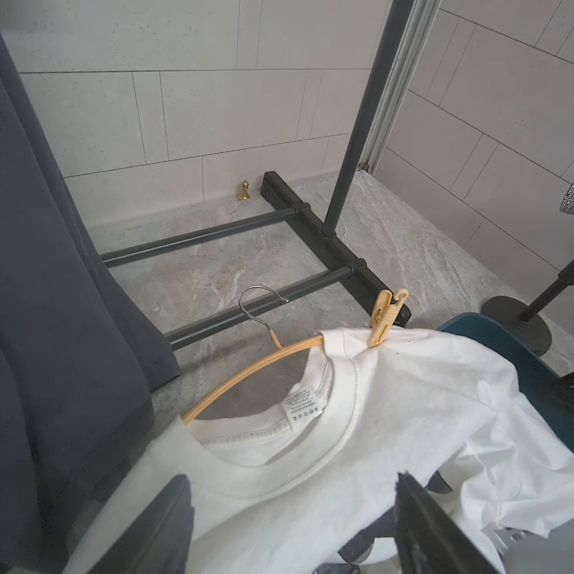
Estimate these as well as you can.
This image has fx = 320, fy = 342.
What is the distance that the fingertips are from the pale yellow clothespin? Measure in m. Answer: 0.235 meters.
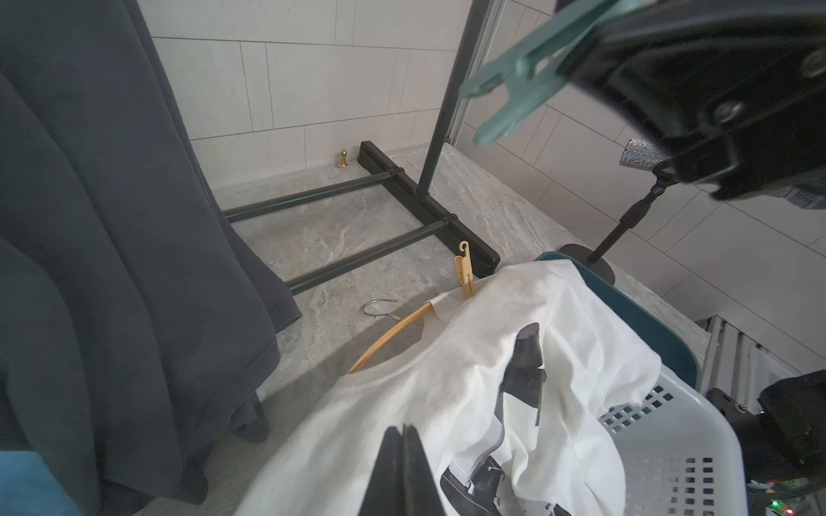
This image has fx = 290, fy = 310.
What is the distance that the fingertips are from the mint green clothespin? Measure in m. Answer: 0.121 meters.
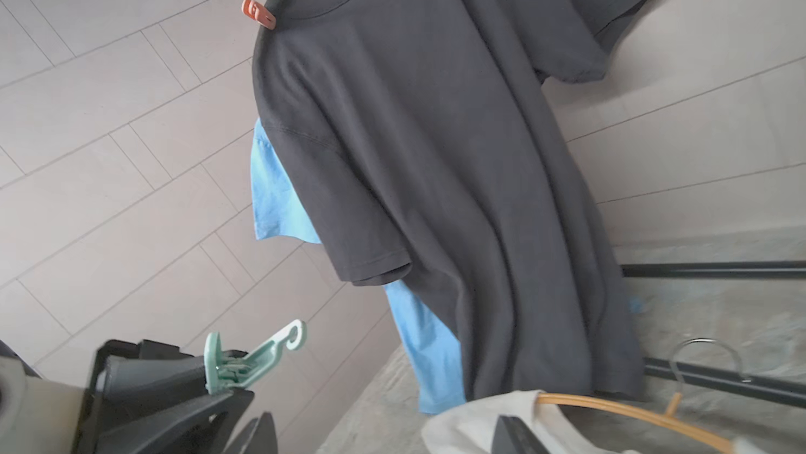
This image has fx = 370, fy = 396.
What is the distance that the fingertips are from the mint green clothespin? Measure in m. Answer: 0.134 meters.
